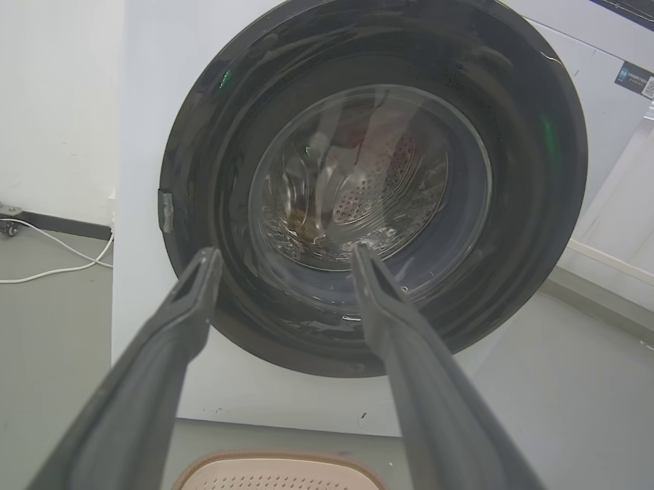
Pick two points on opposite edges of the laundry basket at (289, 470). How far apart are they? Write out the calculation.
Real size ~ 25.3 cm
Endpoints: (184, 470), (368, 470)
Apparent size = 368 - 184 = 184 px
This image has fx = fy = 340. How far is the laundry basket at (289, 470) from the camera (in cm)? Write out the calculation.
Distance from the camera = focal length * real size / apparent size = 340 * 25.3 / 184 = 46.8 cm
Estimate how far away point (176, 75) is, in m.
0.33
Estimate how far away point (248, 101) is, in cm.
33.3
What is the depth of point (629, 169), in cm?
127.8
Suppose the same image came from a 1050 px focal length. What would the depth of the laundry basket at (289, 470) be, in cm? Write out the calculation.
Distance from the camera = focal length * real size / apparent size = 1050 * 25.3 / 184 = 144.4 cm
